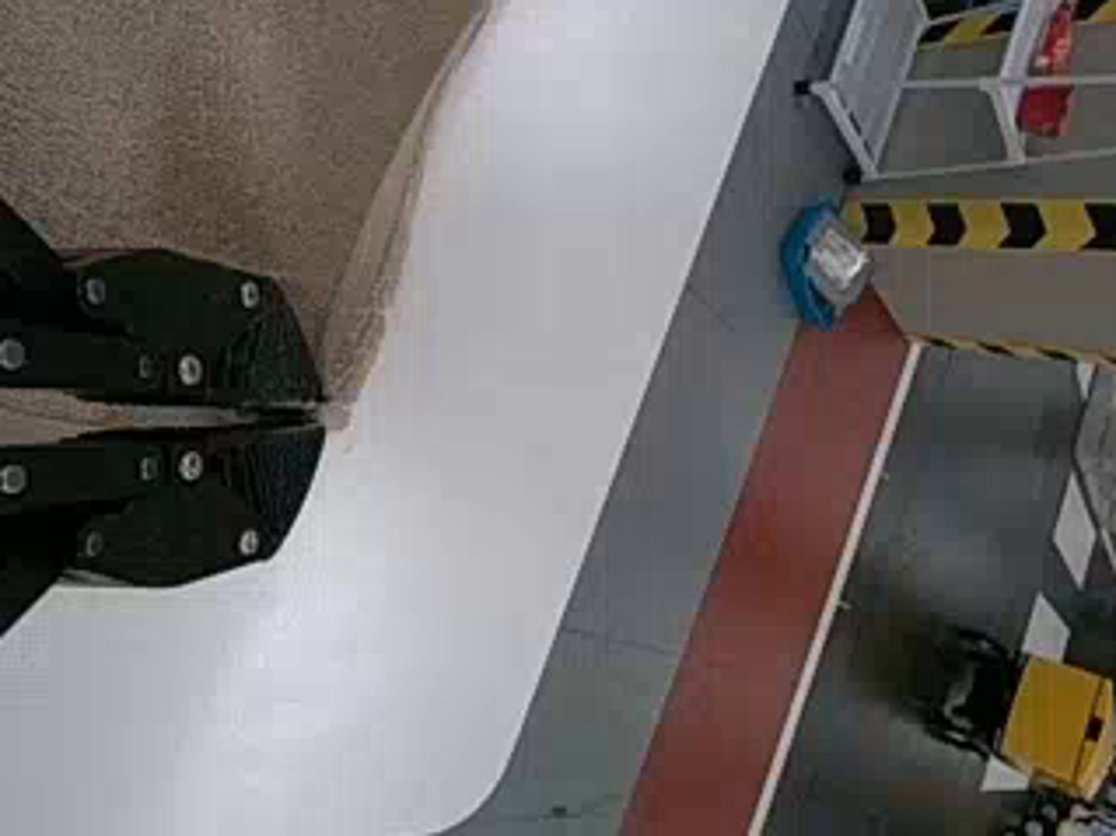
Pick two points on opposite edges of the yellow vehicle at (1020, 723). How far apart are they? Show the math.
True span ≈ 51.7 cm
Opposite edges: (1008, 759), (1043, 660)
Span in the image = √((1043 − 1008)² + (759 − 660)²) = 105 px
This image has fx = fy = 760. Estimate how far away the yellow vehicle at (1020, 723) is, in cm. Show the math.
Distance = focal length × true span ÷ span in the image = 760 × 51.7 ÷ 105 = 374.2 cm
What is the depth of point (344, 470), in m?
0.293
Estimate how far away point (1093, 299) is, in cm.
205.1
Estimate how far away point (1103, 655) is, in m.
8.969
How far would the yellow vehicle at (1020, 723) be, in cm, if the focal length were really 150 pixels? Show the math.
Distance = focal length × true span ÷ span in the image = 150 × 51.7 ÷ 105 = 73.9 cm
